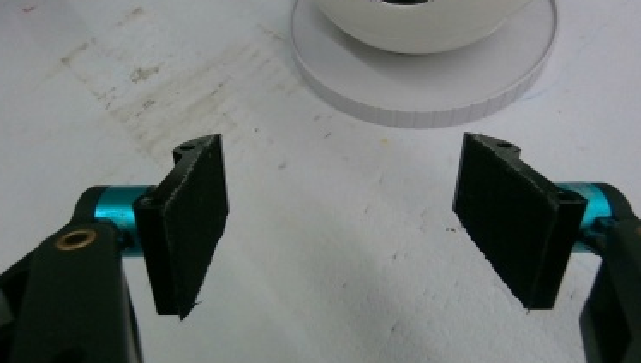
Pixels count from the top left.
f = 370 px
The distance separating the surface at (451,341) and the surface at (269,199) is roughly 4.4 inches.
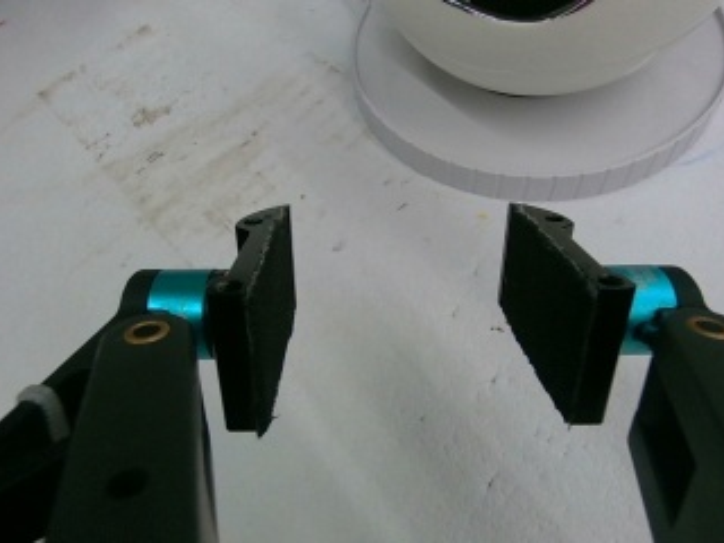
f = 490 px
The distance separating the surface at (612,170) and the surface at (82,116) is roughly 10.3 inches.
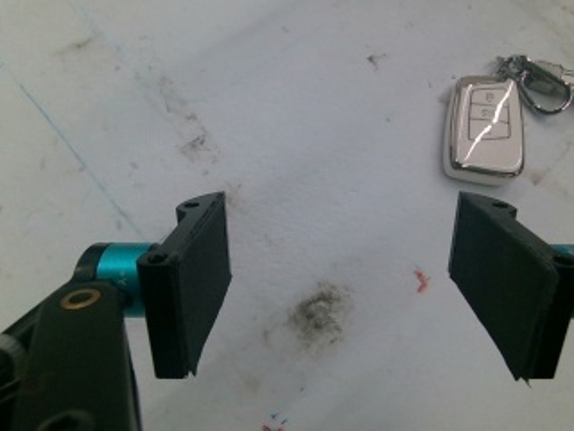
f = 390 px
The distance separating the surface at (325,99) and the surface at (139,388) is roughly 6.9 inches.
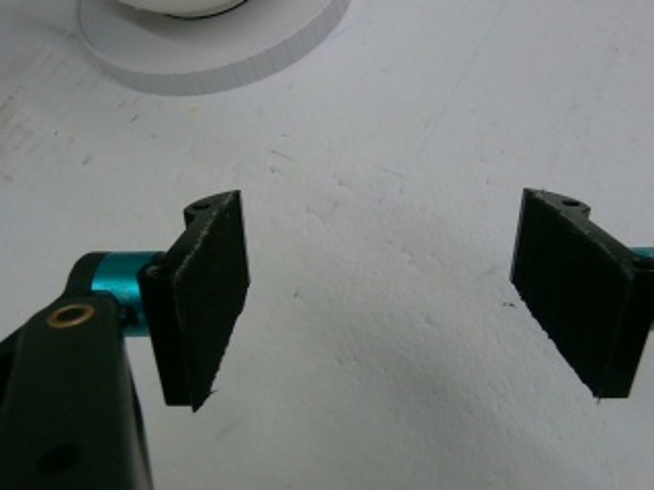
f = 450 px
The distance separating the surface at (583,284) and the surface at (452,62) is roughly 6.7 inches.
